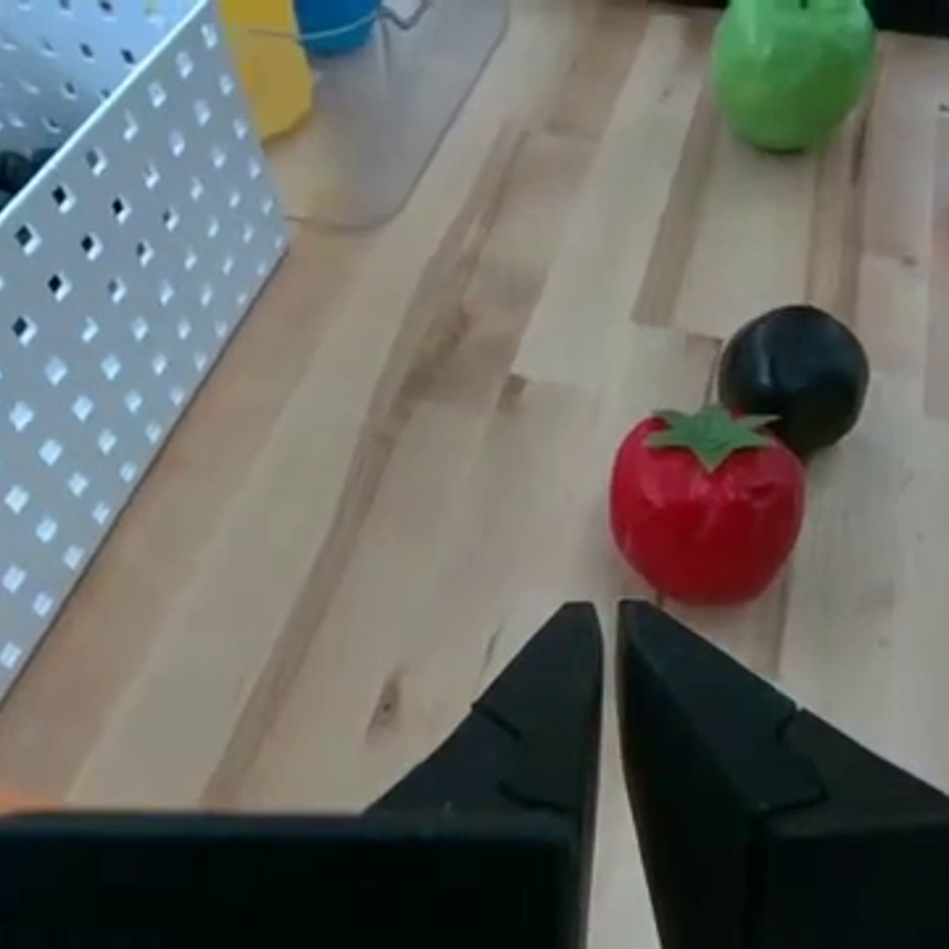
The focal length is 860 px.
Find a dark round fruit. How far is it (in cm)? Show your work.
Position in the image: (794, 359)
Edges: (739, 331), (858, 418)
Span in pixels = sqrt((858 - 739)^2 + (418 - 331)^2) = 147 px
Actual span: about 5.6 cm
Distance from the camera = focal length * actual span / span in pixels = 860 * 5.6 / 147 = 32.8 cm
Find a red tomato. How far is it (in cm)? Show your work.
Position in the image: (707, 478)
Edges: (706, 407), (706, 602)
Span in pixels = 602 - 407 = 195 px
Actual span: about 6.6 cm
Distance from the camera = focal length * actual span / span in pixels = 860 * 6.6 / 195 = 29.1 cm
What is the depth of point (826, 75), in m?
0.409
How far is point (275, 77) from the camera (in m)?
0.446
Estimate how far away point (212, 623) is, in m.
0.312
